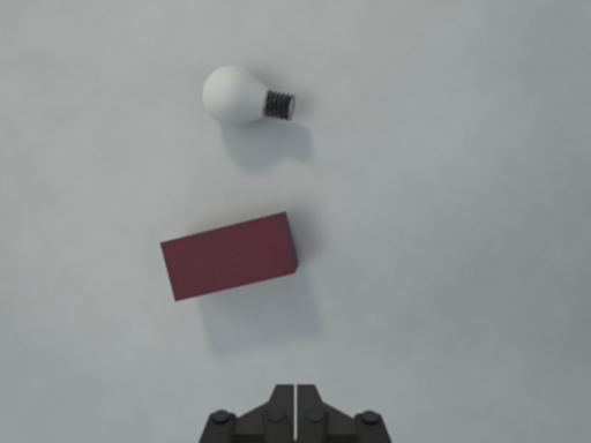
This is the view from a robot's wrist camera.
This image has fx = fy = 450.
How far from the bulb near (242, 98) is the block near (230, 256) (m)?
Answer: Around 0.076 metres.
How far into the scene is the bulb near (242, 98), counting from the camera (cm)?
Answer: The camera is 21.4 centimetres from the bulb near (242, 98).
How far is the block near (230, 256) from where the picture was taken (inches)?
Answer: Maybe 8.5 inches.
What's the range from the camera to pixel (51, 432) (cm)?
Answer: It's 26.0 centimetres away.
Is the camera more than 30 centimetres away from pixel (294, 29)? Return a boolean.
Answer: False
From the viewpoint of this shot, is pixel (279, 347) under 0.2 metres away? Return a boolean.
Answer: False
